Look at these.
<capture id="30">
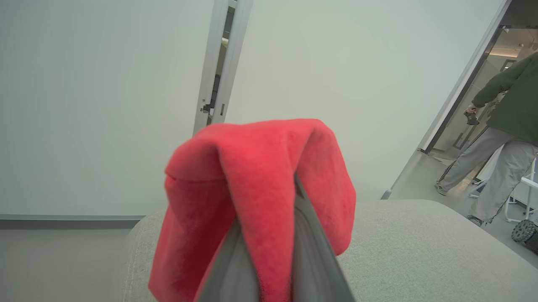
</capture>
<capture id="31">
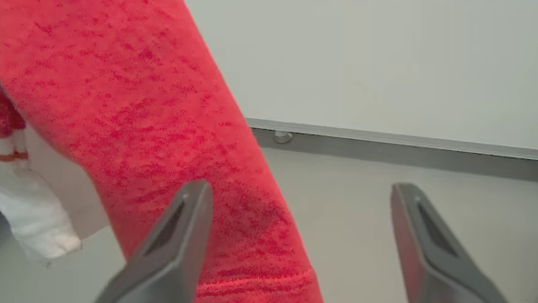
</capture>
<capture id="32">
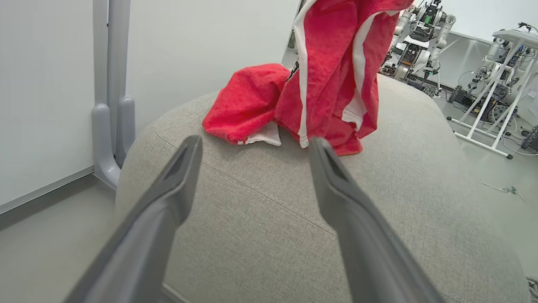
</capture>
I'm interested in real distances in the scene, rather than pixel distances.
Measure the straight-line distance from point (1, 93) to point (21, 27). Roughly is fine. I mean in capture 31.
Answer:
3cm
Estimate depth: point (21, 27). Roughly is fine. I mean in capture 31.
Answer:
13cm
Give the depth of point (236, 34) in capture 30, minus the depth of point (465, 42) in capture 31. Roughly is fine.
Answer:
-10cm
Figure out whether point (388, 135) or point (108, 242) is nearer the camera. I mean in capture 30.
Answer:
Point (108, 242)
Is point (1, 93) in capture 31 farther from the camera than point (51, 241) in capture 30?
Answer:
Nope
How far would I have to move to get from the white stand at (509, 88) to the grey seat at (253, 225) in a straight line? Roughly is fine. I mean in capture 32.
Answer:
311cm
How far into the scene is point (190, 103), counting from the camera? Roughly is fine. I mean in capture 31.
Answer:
14cm
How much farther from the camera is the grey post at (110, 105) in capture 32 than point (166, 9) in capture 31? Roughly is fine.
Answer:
43cm
